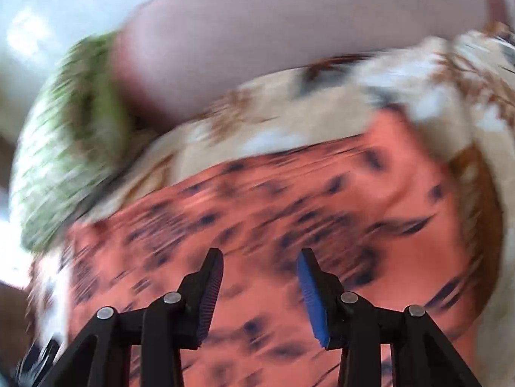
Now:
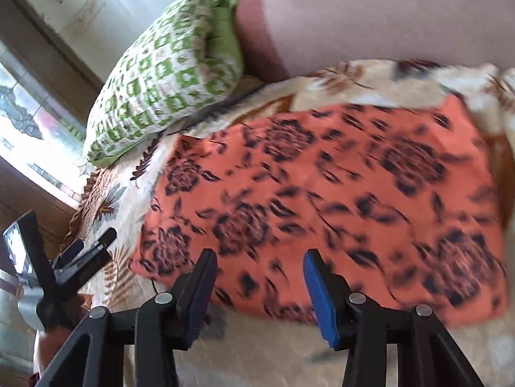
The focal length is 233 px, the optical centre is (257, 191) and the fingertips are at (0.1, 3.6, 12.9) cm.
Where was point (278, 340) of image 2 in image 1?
out of view
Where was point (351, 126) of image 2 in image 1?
[230, 202]
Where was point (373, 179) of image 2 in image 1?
[269, 294]
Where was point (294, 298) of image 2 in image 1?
out of view
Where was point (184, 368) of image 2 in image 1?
out of view
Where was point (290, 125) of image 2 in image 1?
[163, 209]
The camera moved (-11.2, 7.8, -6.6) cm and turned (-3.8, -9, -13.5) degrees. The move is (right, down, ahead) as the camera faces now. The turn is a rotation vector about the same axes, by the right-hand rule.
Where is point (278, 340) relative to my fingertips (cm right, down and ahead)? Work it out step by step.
Match in image 1: out of view, so can't triangulate
Depth ≈ 19.9 cm
Right of the camera ≈ 2.1 cm
Down from the camera ≈ 15.0 cm
Offset = (right, down, depth) − fingertips = (2.1, 15.0, 19.9) − (0.1, 3.6, 12.9) = (2.0, 11.4, 7.0) cm
Between the fingers? no
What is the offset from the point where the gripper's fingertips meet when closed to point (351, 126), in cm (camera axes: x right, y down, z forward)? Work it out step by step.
Match in image 1: (230, 202)
Lens distortion: too large to triangulate
Depth ≈ 27.5 cm
Right of the camera ≈ 12.1 cm
Down from the camera ≈ -8.5 cm
Offset = (right, down, depth) − fingertips = (12.1, -8.5, 27.5) − (0.1, 3.6, 12.9) = (12.0, -12.1, 14.6) cm
Between the fingers? no
